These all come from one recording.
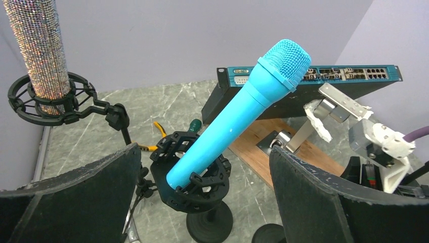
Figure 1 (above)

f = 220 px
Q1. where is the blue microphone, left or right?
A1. Right

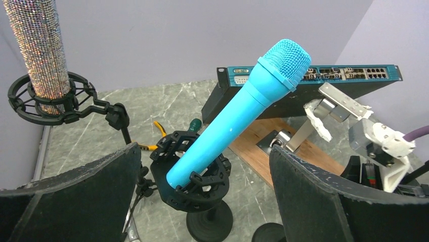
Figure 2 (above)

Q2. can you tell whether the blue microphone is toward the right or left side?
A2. Right

